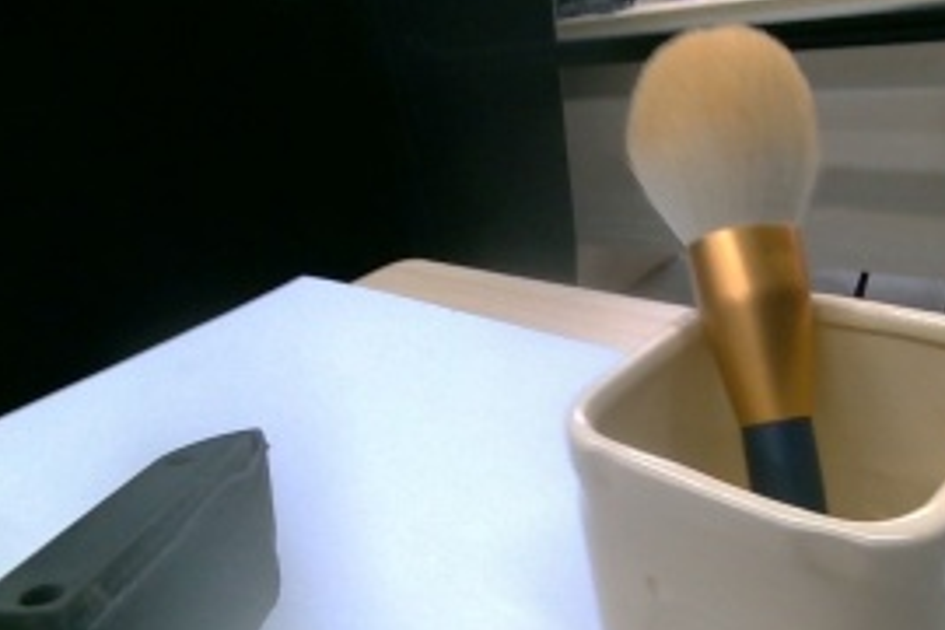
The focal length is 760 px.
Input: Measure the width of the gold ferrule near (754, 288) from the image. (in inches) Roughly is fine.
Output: Around 1 inch
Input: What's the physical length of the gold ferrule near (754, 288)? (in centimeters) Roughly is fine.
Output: Around 4 centimeters
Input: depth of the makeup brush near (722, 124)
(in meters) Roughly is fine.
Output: Around 0.17 meters
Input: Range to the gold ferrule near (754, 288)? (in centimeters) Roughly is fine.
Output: Around 17 centimeters
